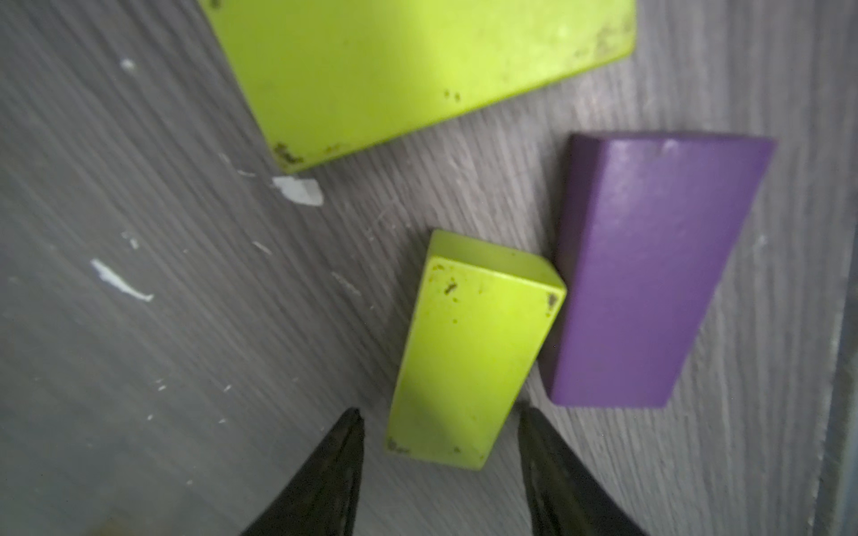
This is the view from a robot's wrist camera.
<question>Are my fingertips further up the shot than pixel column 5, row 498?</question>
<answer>Yes.</answer>
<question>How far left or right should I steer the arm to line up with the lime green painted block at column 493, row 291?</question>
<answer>Right: 1.2 centimeters.</answer>
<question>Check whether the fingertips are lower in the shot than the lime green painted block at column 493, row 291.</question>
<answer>Yes.</answer>
